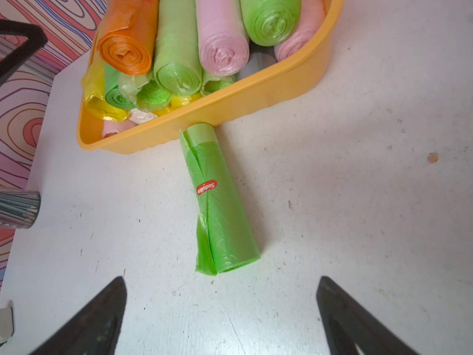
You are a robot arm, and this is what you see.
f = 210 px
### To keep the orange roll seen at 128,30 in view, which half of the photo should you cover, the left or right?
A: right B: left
A

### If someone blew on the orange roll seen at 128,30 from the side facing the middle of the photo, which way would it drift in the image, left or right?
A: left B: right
A

